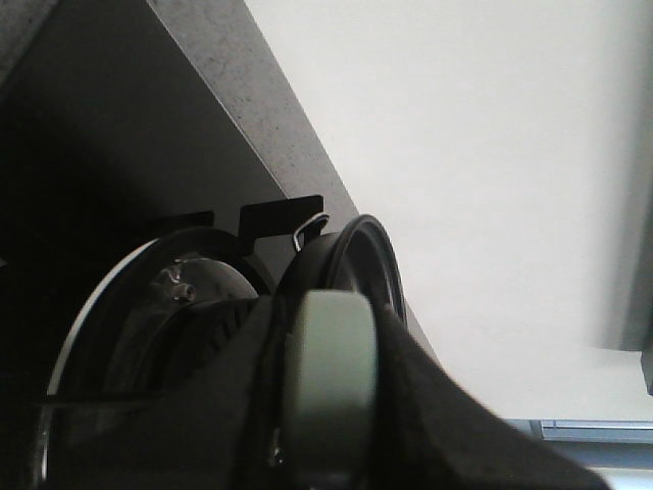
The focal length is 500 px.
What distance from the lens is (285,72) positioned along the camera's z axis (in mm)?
409

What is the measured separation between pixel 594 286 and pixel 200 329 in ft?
1.830

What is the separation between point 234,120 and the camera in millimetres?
330

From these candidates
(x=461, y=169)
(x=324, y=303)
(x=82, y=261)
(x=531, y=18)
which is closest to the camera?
(x=324, y=303)

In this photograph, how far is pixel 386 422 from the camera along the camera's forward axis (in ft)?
0.280

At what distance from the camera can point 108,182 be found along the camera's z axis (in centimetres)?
22.0

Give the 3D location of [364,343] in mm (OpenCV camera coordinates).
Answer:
(7, 23, 95)

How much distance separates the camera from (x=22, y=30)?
7.51 inches

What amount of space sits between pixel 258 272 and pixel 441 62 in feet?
0.702

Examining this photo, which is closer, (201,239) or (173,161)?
(201,239)

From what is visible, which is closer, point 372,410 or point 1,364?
point 372,410

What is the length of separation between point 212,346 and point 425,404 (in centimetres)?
14.4

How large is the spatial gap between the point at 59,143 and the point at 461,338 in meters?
0.719

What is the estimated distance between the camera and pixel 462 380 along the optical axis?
96.5 cm

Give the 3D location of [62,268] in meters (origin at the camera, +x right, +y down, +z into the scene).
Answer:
(-0.101, 0.018, 0.192)

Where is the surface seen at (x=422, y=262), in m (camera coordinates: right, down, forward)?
(0.120, 0.051, 0.626)

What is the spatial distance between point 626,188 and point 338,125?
0.893 ft

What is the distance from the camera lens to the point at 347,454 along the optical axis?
8.6 centimetres

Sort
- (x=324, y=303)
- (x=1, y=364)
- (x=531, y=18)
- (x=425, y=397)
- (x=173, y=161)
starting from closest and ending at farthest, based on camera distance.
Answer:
(x=425, y=397) < (x=324, y=303) < (x=1, y=364) < (x=173, y=161) < (x=531, y=18)

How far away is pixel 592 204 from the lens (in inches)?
19.29

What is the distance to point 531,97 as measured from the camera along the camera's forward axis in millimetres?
394

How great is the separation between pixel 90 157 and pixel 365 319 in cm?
16.1

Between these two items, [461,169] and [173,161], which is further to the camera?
[461,169]
